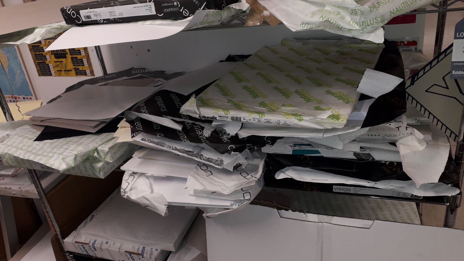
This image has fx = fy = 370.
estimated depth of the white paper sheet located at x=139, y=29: 0.770 metres.
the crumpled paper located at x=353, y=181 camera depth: 0.832 metres.
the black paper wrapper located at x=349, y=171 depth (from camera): 0.864 metres.
